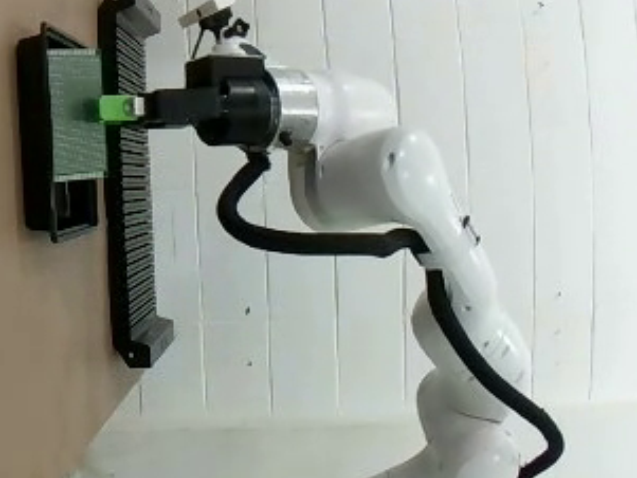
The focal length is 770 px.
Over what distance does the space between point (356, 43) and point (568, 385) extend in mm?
1134

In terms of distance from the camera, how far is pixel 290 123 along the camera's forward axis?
0.737 meters

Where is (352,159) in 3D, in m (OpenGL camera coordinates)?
(0.034, 0.077, -0.743)

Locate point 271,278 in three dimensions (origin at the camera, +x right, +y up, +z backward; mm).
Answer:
(-126, -106, -2088)

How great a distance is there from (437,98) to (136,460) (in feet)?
4.357

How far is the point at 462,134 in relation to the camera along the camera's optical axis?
2083mm

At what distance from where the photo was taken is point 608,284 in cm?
210.7

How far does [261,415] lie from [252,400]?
0.050 m

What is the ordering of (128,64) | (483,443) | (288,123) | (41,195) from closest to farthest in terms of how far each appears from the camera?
(41,195) → (288,123) → (483,443) → (128,64)

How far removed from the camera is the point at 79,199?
0.710 metres

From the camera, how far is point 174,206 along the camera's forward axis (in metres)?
2.073

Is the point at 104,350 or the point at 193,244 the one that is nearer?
the point at 104,350

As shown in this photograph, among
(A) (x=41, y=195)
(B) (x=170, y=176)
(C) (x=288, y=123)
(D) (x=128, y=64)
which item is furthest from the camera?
(B) (x=170, y=176)

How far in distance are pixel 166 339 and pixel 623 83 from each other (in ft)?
5.406

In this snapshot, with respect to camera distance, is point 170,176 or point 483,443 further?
point 170,176

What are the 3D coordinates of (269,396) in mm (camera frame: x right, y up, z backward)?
(-131, -441, -2113)

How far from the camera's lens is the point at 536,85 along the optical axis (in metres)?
2.080

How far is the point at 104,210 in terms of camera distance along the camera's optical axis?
2.859ft

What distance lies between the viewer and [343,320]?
209.8 cm

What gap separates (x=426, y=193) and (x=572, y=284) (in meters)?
1.523

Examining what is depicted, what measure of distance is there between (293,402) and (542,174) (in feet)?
3.111

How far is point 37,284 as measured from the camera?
62.9 centimetres

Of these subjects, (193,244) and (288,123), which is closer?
(288,123)
